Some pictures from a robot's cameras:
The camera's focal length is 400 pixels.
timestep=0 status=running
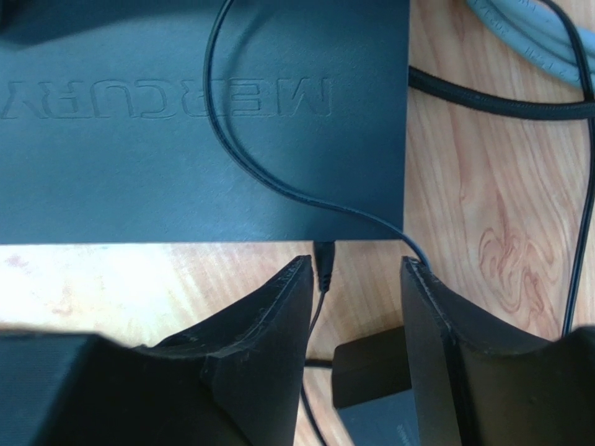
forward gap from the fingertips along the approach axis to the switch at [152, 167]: 1.6 cm.
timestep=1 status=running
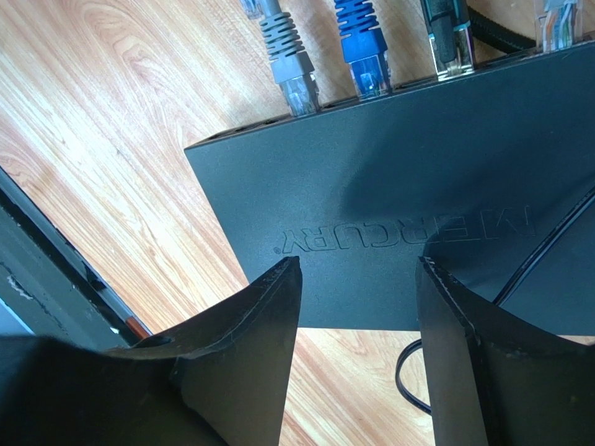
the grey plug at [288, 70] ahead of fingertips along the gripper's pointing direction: 5.1 cm.
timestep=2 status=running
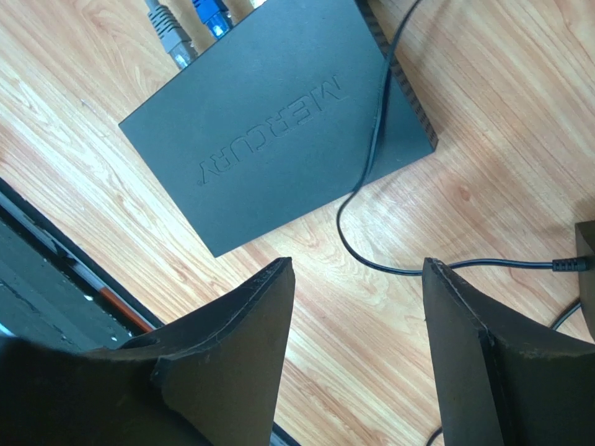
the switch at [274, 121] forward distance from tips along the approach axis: 9.2 cm.
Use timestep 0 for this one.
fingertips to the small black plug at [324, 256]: 2.0 cm.
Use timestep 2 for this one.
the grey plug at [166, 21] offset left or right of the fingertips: Left 9.9 cm.
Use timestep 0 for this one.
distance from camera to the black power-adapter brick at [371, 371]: 16.2 cm.
